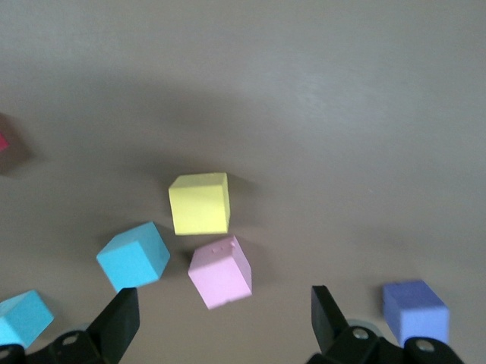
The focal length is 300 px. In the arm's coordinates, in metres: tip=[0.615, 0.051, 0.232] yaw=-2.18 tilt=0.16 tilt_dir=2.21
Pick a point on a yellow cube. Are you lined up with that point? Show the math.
Yellow cube: at (198, 196)
Going straight down, the gripper lands at: (243, 181)
Offset right in the picture ≈ -0.049 m
Offset up in the picture ≈ -0.002 m
Picture right, in the arm's axes = (cos(yaw), sin(yaw)) = (cos(-2.18), sin(-2.18)) = (-0.572, -0.820)
Picture up, in the arm's axes = (-sin(yaw), cos(yaw)) = (0.820, -0.572)
Move = offset right * picture right + offset up * picture up = -0.049 * (-0.572, -0.820) + (-0.002) * (0.820, -0.572) = (0.026, 0.041) m
Target = tip + move = (0.615, 0.051) + (0.026, 0.041) = (0.641, 0.092) m
Distance to move = sqrt(0.026^2 + 0.041^2) = 0.049 m
Lined up (within 0.02 m)? 0.049 >= 0.02, so no
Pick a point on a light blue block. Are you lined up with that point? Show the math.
Light blue block: at (134, 259)
Going straight down, the gripper lands at: (243, 181)
Offset right in the picture ≈ -0.134 m
Offset up in the picture ≈ -0.084 m
Picture right, in the arm's axes = (cos(yaw), sin(yaw)) = (cos(-2.18), sin(-2.18)) = (-0.572, -0.820)
Picture up, in the arm's axes = (-sin(yaw), cos(yaw)) = (0.820, -0.572)
Move = offset right * picture right + offset up * picture up = -0.134 * (-0.572, -0.820) + (-0.084) * (0.820, -0.572) = (0.008, 0.158) m
Target = tip + move = (0.615, 0.051) + (0.008, 0.158) = (0.623, 0.209) m
Distance to move = sqrt(0.008^2 + 0.158^2) = 0.158 m
Lined up (within 0.02 m)? 0.158 >= 0.02, so no
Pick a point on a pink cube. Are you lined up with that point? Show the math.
Pink cube: at (220, 271)
Going straight down, the gripper lands at: (243, 181)
Offset right in the picture ≈ -0.028 m
Offset up in the picture ≈ -0.099 m
Picture right, in the arm's axes = (cos(yaw), sin(yaw)) = (cos(-2.18), sin(-2.18)) = (-0.572, -0.820)
Picture up, in the arm's axes = (-sin(yaw), cos(yaw)) = (0.820, -0.572)
Move = offset right * picture right + offset up * picture up = -0.028 * (-0.572, -0.820) + (-0.099) * (0.820, -0.572) = (-0.065, 0.080) m
Target = tip + move = (0.615, 0.051) + (-0.065, 0.080) = (0.550, 0.131) m
Distance to move = sqrt((-0.065)^2 + 0.080^2) = 0.103 m
Lined up (within 0.02 m)? 0.103 >= 0.02, so no
